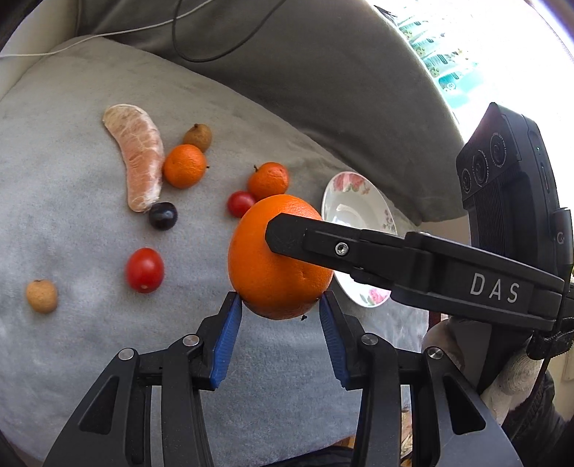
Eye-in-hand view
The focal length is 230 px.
1. How far does the camera sit from the surface at (426, 133) in centimeters? Digits only.
27.3
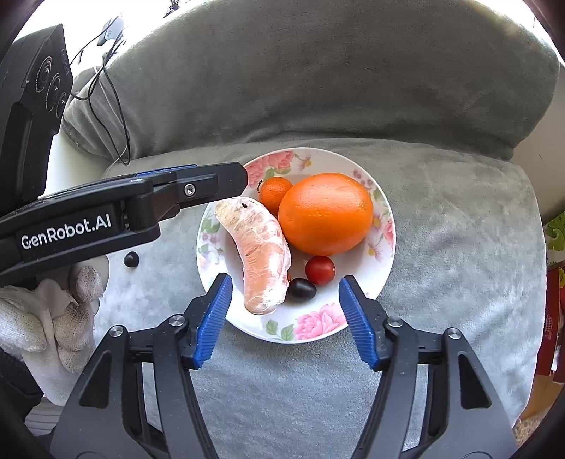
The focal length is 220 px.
2. How far does the camera sit from the surface at (356, 85) in centimeters? Digits only.
18.4
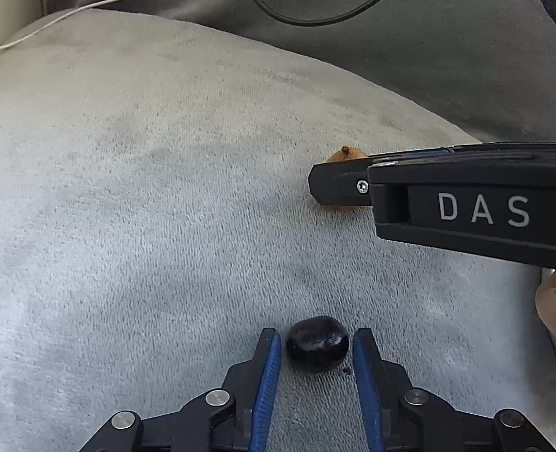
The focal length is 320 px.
3. How far does the camera sit from the surface at (312, 332) in centimeters? Digits only.
11.1
